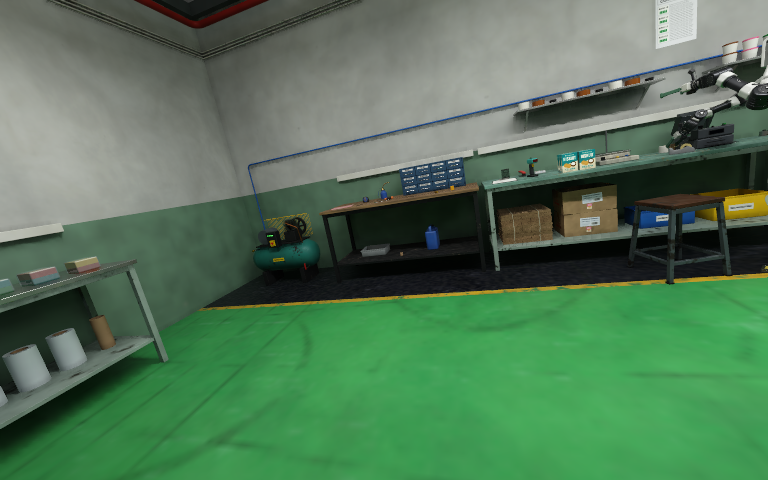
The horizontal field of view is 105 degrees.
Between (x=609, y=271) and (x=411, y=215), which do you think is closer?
(x=609, y=271)

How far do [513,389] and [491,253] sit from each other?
7.381ft

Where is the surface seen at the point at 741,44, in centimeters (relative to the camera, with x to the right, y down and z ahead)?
(313.1, -171.2, 261.1)

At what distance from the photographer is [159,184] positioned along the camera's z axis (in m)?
3.21

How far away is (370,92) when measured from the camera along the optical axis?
352.1 cm

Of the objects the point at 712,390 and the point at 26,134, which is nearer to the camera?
the point at 712,390

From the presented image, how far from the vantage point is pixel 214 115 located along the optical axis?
403.7 cm

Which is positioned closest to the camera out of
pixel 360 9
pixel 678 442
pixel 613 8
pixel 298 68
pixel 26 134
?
pixel 678 442

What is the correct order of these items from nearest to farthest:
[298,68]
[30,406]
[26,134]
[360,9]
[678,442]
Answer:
[678,442] < [30,406] < [26,134] < [360,9] < [298,68]

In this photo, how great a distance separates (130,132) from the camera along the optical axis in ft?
9.82

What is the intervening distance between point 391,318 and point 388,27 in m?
3.12

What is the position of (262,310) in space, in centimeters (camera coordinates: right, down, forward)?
(-126.1, 73.2, 309.3)

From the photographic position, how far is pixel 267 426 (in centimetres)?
151.1

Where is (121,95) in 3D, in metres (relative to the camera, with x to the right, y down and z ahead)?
(-2.602, -1.432, 2.955)

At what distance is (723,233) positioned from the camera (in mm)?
2053

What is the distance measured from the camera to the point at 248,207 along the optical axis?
4.37 metres

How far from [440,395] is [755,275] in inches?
93.71

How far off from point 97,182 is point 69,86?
824 millimetres

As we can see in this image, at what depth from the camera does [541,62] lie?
3.02 m

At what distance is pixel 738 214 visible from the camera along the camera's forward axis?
250.7 centimetres

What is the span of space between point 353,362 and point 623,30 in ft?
12.39

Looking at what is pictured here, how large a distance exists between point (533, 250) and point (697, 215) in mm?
1387

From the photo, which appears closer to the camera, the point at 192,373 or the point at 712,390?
the point at 712,390
